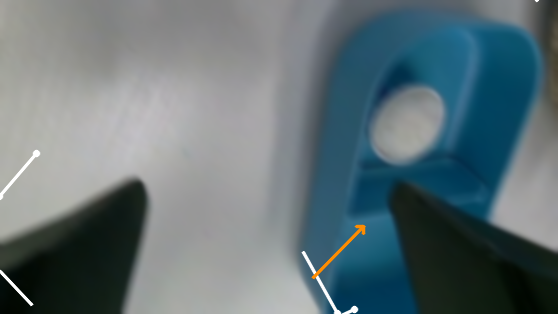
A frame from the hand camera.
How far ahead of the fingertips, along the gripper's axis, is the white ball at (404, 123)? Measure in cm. approximately 6.4 centimeters
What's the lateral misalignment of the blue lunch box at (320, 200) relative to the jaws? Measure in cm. right by 2.4 centimeters
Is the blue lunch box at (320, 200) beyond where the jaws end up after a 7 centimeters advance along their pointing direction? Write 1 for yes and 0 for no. 0
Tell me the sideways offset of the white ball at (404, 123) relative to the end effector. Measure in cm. right by 6.4 centimeters
